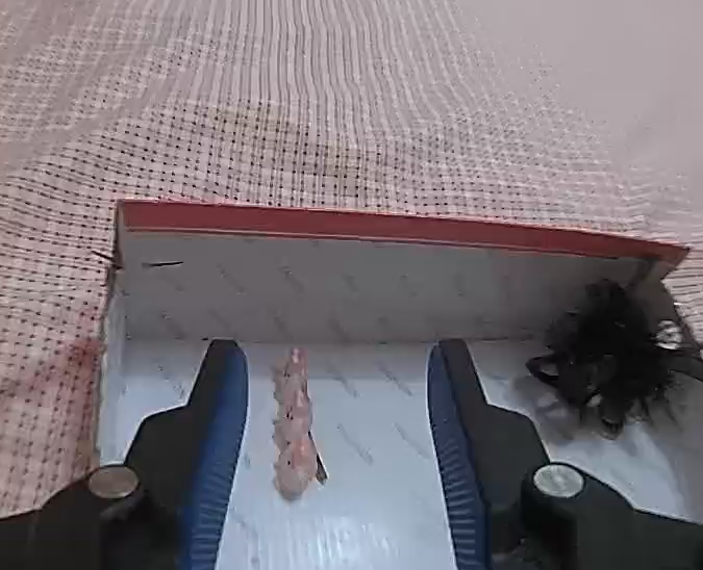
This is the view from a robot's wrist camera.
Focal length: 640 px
**does the white box near (342, 540) sit further than 100 millimeters away from the lens
Yes or no?**
yes

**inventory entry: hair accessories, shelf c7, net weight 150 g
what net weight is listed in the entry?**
the listed net weight is 150 g.

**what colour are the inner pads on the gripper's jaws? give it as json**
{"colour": "blue"}

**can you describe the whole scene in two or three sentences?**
an open white box with a reddish rim sits on a pale pinkish cloth with a woven pattern. inside it, a long bumpy pink item lies between two dark gripper jaws with blue pads. a fluffy black item sits off to the right side of the box.

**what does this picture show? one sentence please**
a gripper's two jaws reach into an open white box holding a bumpy pink item and a fluffy black one, with a patterned cloth underneath.

**Would you say the pink hair clip near (296, 421) sits under 400 millimeters away from the camera? Yes or no?**
yes

